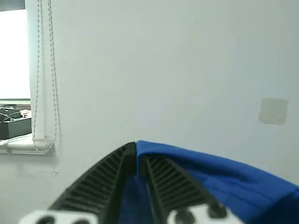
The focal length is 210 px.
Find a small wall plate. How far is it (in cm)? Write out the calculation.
Location: (273, 111)
Opposite edges: (271, 124), (275, 98)
Size in pixels = sqrt((275 - 271)^2 + (124 - 98)^2) = 26 px
True size ≈ 6.3 cm
Depth = focal length * true size / size in pixels = 210 * 6.3 / 26 = 50.9 cm
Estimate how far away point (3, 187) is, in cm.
61.4
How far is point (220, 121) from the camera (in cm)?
52.7
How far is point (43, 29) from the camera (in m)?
0.555
